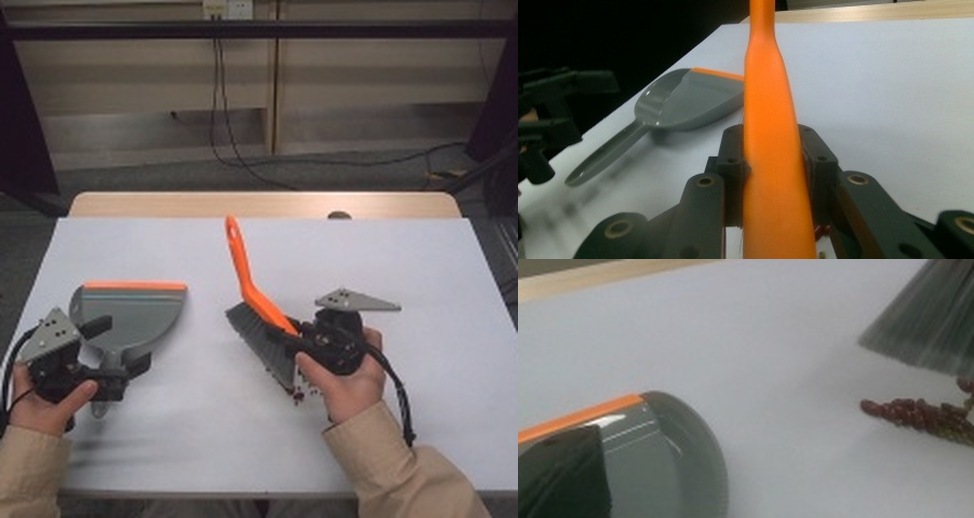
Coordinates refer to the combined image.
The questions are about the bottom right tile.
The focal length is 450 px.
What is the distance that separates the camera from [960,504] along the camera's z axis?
221 mm

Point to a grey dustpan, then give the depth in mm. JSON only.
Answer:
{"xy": [665, 467], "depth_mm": 228}

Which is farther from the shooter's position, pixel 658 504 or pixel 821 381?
pixel 821 381

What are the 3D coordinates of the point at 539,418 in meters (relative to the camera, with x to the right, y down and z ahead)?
(-0.117, 0.017, 0.256)

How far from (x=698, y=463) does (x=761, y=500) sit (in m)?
0.036

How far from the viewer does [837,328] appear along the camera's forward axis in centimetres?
37.6

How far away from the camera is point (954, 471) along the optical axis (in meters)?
0.242

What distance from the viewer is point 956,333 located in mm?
213

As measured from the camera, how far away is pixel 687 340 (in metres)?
0.341

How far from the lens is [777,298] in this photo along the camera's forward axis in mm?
414

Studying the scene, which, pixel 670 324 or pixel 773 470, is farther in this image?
pixel 670 324

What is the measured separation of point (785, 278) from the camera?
45.6 centimetres

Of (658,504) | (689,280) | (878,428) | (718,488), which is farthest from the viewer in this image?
(689,280)

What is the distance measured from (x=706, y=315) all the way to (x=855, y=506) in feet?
0.714

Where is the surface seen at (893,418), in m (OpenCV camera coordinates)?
(0.092, 0.019, 0.274)

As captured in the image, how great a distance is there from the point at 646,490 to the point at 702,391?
0.089 metres

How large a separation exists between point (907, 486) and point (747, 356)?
0.148 meters

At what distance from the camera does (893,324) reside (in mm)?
224
